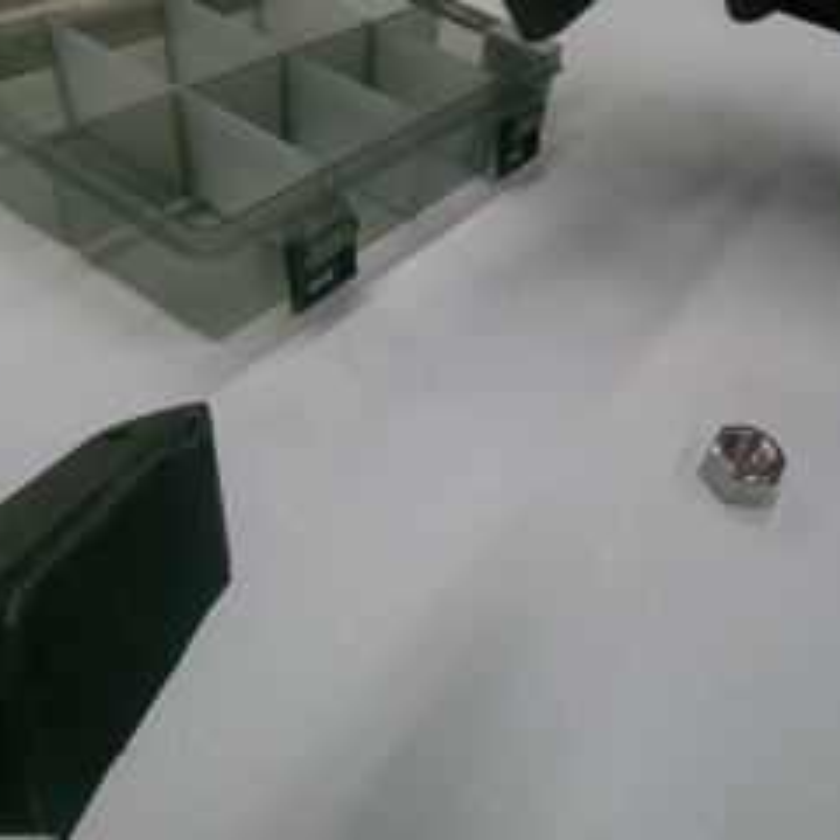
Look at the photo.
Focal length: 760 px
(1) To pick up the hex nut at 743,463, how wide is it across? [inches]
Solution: roughly 0.8 inches
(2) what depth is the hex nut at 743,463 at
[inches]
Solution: roughly 8.4 inches
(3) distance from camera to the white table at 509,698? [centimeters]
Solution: roughly 17.0 centimeters
